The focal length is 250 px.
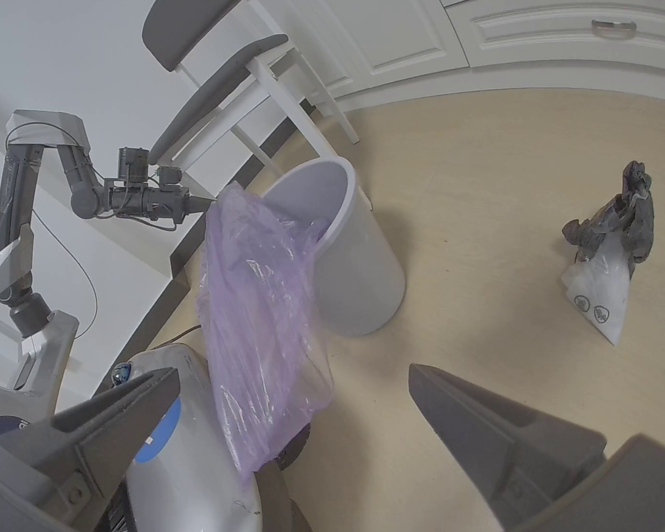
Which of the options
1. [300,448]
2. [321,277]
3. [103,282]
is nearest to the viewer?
[321,277]

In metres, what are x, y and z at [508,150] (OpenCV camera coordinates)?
(0.389, -0.235, 0.460)

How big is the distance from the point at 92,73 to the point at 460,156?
1495mm

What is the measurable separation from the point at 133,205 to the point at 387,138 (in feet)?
2.381

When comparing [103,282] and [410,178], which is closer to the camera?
[410,178]

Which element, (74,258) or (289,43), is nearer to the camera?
(289,43)

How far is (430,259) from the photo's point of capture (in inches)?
17.83

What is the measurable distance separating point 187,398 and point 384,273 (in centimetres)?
29.7

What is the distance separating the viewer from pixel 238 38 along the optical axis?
84.7 cm

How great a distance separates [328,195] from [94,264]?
3.202 ft

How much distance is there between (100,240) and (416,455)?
1.127 meters

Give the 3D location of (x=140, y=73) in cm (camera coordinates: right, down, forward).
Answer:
(-85.8, -89.2, 73.9)

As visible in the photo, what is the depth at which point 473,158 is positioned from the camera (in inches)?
19.96

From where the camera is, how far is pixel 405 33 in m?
0.548

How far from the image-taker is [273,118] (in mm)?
1213

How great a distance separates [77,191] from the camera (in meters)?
0.289

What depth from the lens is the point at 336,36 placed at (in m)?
0.662

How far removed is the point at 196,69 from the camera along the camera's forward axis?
0.830 m

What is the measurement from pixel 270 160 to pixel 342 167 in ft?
2.265

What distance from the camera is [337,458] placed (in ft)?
1.111

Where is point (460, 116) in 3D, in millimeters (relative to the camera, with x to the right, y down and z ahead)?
(369, -398, 598)

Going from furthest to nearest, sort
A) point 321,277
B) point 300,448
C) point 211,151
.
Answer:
point 211,151 > point 300,448 > point 321,277

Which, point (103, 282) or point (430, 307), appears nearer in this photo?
point (430, 307)
